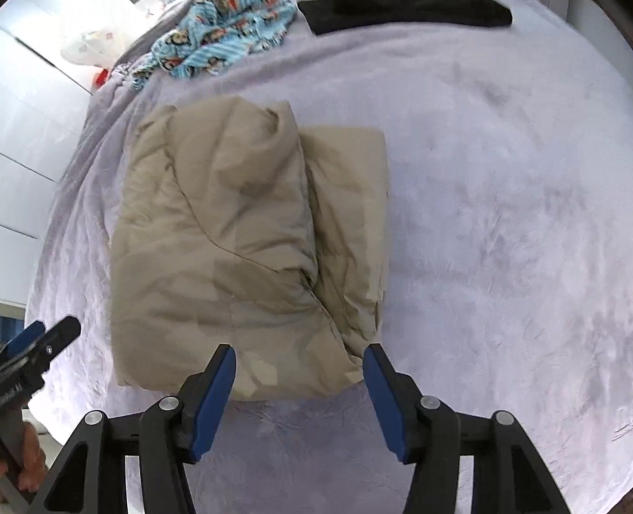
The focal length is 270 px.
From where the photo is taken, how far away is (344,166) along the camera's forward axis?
8.68 inches

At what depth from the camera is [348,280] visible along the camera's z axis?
203 millimetres

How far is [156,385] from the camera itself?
188mm

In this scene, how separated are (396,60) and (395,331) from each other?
41.2 cm

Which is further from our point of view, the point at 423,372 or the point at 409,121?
the point at 409,121

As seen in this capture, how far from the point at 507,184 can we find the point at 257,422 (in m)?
0.37

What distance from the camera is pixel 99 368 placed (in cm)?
31.1

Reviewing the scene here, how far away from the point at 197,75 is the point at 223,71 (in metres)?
0.10

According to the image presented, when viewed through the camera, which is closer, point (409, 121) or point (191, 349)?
point (191, 349)

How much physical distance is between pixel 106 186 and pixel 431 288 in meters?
0.62

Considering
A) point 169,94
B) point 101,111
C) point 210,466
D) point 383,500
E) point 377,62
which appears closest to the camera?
point 383,500

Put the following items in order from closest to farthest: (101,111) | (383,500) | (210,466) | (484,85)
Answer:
(383,500), (210,466), (484,85), (101,111)

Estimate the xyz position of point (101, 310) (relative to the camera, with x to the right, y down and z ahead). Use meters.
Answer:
(-0.364, 0.082, 0.351)

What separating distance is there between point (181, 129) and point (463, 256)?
0.30m

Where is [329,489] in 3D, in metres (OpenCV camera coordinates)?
(0.017, 0.219, 0.189)

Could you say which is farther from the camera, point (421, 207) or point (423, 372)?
point (421, 207)

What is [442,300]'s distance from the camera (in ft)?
0.75

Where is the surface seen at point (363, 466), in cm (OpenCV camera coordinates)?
(4.7, 19.0, 19.3)

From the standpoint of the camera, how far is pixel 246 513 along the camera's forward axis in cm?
18.7

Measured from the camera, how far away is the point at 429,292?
9.23 inches

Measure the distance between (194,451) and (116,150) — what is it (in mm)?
690

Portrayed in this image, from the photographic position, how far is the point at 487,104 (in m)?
0.28

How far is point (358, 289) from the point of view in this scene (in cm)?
20.0
